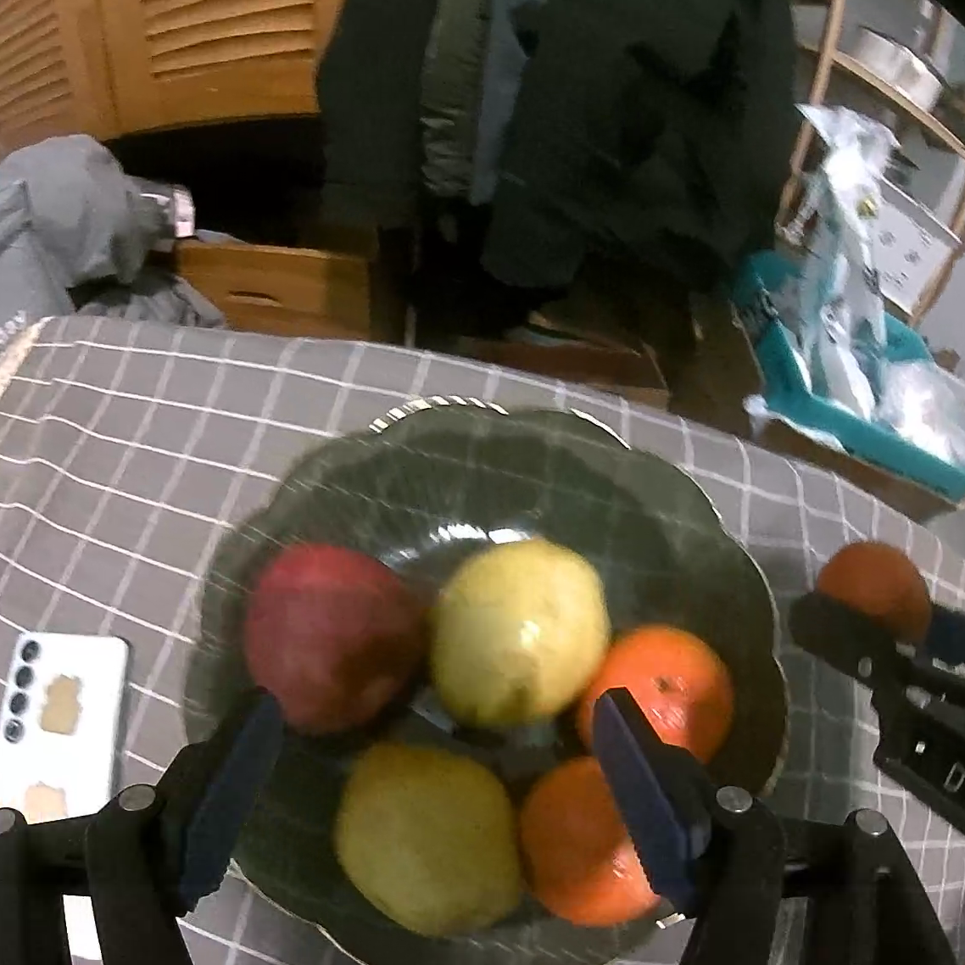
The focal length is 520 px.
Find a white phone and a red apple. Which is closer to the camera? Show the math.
White phone: pixel (64, 730), depth ≈ 19.1 cm
Red apple: pixel (327, 637), depth ≈ 16.8 cm
Depths: 16.8 < 19.1
Closer: red apple
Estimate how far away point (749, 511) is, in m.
0.259
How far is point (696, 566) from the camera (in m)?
0.223
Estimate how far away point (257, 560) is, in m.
0.209
